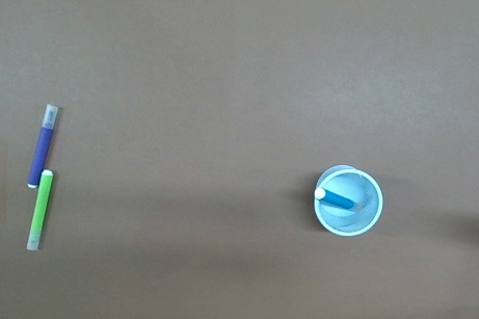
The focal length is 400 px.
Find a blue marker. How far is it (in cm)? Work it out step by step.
Location: (52, 110)
Edges: (32, 188), (53, 105)
Apparent size = √((53 - 32)² + (188 - 105)²) = 86 px
Physical size ≈ 13.1 cm
Distance = focal length · physical size / apparent size = 400 · 13.1 / 86 = 60.9 cm
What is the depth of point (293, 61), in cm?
59.2
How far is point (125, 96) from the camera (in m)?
0.60
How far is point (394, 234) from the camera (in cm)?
63.6
